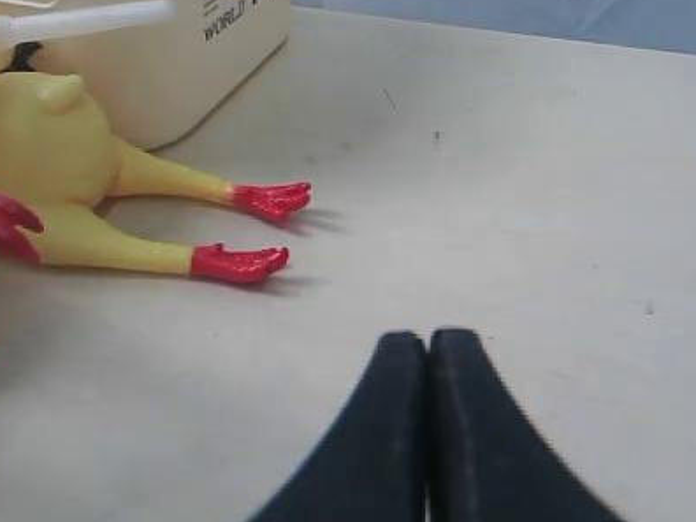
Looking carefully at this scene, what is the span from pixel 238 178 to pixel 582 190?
194 millimetres

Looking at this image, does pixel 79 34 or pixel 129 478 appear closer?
pixel 129 478

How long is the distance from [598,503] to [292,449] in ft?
0.904

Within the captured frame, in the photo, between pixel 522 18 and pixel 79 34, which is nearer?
pixel 79 34

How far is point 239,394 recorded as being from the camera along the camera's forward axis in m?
0.364

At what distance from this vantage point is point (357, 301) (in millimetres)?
407

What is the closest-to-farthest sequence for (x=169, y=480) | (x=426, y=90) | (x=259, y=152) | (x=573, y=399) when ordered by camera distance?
(x=169, y=480), (x=573, y=399), (x=259, y=152), (x=426, y=90)

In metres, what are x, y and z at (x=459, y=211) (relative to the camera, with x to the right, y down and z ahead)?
(0.060, -0.026, 0.462)

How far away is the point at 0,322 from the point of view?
0.400m

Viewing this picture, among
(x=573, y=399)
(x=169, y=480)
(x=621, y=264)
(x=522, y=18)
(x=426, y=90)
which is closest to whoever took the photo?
(x=169, y=480)

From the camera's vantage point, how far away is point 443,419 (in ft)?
0.306

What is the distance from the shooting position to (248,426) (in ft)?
1.154

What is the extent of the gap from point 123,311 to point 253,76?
23.8cm

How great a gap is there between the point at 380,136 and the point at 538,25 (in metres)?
0.319

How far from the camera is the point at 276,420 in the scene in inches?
13.92

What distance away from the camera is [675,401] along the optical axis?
1.173 ft

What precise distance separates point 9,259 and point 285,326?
0.142 m

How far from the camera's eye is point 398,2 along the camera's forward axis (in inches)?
31.39

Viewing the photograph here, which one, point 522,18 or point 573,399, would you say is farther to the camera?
point 522,18

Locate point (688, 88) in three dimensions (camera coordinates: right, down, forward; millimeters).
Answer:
(237, -119, 579)

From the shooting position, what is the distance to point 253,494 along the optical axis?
328 mm

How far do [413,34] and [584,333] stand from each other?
337 millimetres

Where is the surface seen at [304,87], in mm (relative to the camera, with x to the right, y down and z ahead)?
(-29, -117, 577)
